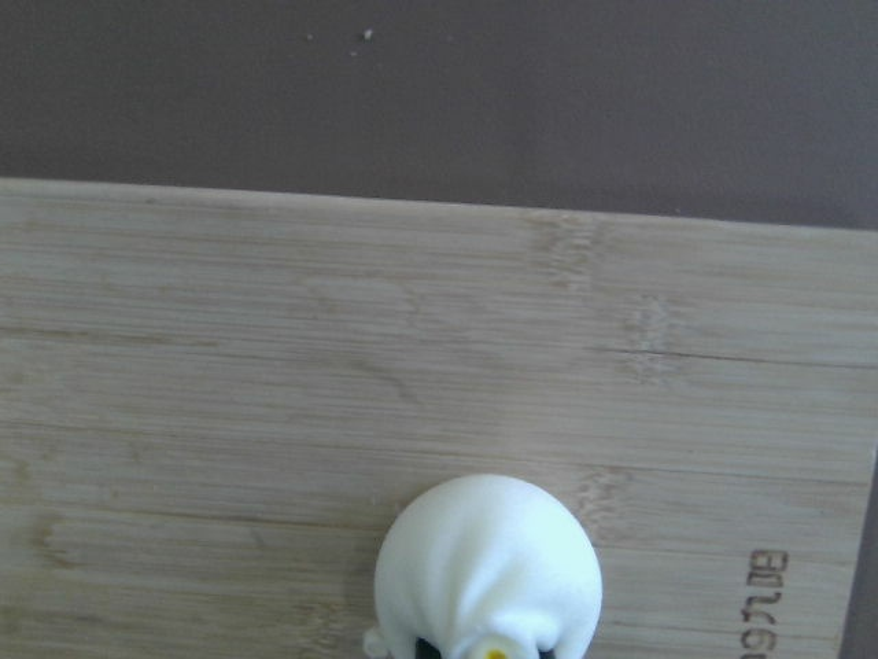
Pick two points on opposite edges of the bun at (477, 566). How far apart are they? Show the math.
Actual size ≈ 5.3 cm
Edges: (376, 566), (600, 566)
Size in pixels = 600 - 376 = 224 px
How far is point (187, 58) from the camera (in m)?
0.172
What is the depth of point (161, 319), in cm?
16.6
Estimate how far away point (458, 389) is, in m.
0.166
